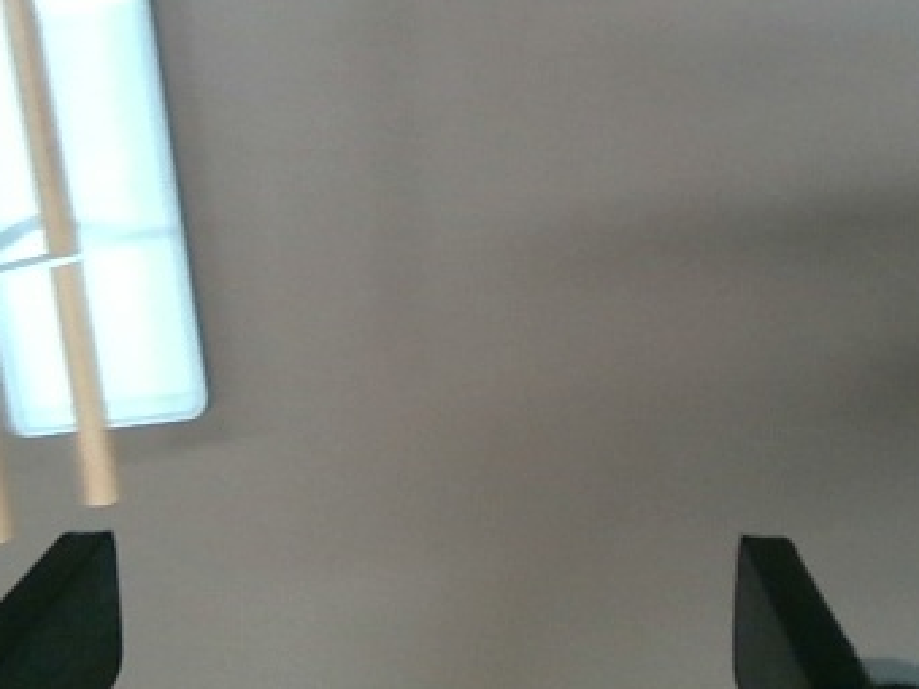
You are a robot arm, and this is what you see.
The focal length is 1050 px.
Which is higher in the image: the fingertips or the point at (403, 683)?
The fingertips
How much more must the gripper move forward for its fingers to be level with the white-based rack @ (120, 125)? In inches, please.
15.3 in
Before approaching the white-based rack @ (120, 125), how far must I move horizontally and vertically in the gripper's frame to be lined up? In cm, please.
Left 18.5 cm / up 6.9 cm
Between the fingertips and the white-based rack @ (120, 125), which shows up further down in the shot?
The fingertips
